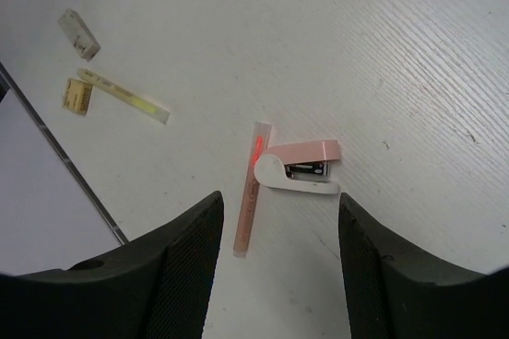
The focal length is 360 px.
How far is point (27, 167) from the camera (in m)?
0.408
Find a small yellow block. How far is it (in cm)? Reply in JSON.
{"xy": [76, 99], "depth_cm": 36.9}
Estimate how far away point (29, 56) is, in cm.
40.8
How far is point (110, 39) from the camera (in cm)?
37.0
